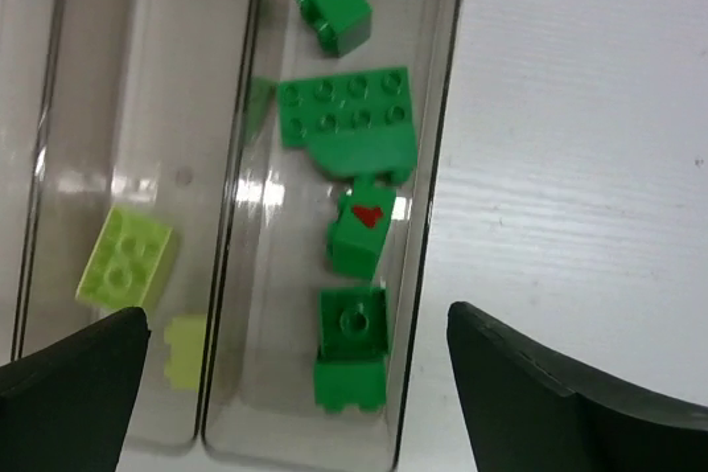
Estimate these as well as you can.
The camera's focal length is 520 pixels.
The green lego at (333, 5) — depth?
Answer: 22.8 centimeters
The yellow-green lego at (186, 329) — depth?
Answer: 23.2 centimeters
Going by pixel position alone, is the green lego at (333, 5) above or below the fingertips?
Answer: above
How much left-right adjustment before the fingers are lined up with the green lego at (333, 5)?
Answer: 1.4 centimeters to the right
